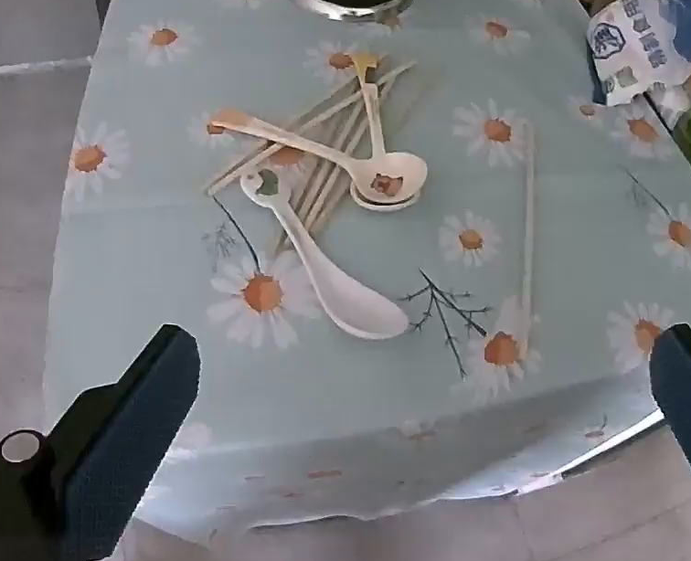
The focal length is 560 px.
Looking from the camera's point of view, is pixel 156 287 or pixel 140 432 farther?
pixel 156 287

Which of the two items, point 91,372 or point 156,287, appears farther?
point 156,287

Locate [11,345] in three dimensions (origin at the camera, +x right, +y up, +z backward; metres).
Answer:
(-0.803, -0.190, -1.185)

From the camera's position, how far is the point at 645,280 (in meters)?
0.339

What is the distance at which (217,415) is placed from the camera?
0.917 ft

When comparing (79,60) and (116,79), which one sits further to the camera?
(79,60)

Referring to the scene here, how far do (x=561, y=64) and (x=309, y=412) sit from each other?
0.368 metres

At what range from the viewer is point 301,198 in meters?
0.348

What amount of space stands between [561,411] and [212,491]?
220 millimetres

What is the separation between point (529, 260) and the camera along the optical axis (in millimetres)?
337

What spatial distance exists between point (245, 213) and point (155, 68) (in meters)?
0.157

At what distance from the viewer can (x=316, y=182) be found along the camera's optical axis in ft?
1.165

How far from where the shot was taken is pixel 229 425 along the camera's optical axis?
0.910 ft

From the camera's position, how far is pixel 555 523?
1.091 m

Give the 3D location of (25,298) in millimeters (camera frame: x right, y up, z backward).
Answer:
(-796, -78, -1246)

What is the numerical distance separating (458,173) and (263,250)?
5.59 inches

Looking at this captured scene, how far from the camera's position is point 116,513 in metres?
0.084

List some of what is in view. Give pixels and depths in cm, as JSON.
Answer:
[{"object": "spoons", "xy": [388, 180], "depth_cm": 35.4}]
